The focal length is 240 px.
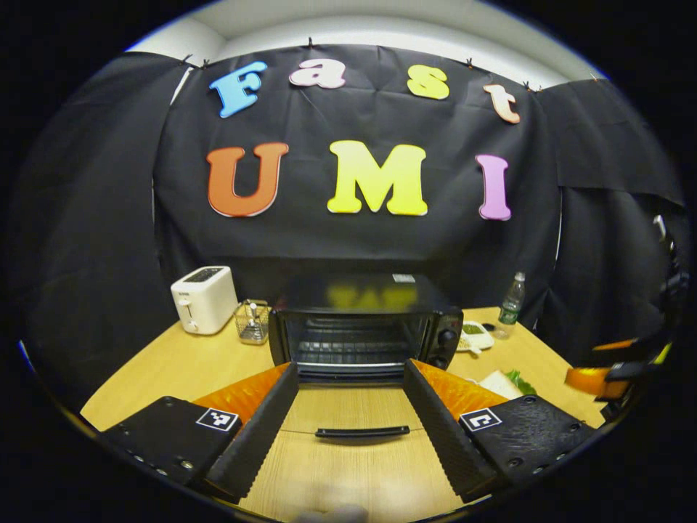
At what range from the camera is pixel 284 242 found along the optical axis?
783mm

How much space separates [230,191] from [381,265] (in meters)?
0.635

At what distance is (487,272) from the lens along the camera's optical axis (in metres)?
0.850

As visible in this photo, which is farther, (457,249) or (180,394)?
(457,249)

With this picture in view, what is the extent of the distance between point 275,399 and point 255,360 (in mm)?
466

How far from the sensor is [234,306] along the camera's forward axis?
0.705 m

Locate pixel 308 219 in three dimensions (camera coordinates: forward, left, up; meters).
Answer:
(0.777, 0.139, 0.166)

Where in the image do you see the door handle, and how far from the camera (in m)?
(362,432), 0.294 m

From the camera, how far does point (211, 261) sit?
30.36 inches

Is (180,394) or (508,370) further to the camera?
(508,370)

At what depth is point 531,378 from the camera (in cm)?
35.9

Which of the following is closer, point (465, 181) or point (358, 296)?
point (358, 296)

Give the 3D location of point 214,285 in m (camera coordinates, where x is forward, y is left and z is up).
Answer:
(0.568, 0.375, -0.072)

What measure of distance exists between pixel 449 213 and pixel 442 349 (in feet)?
1.938

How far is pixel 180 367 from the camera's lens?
394 mm

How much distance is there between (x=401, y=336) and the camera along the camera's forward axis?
537 millimetres

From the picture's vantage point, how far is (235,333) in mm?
583

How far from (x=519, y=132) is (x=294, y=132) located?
1017 mm
